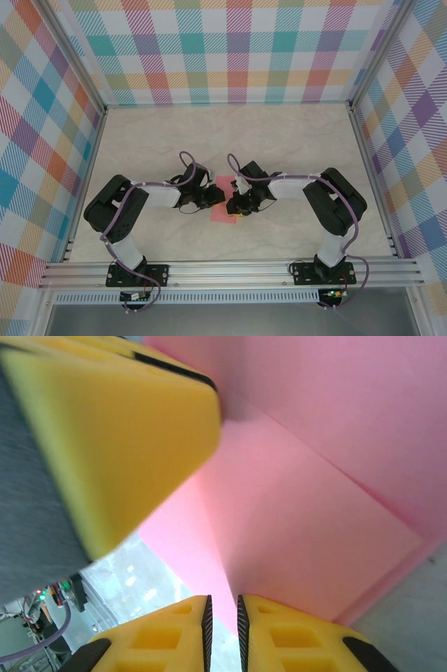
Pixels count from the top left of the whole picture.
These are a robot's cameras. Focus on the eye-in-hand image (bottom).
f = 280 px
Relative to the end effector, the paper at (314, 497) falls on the right.
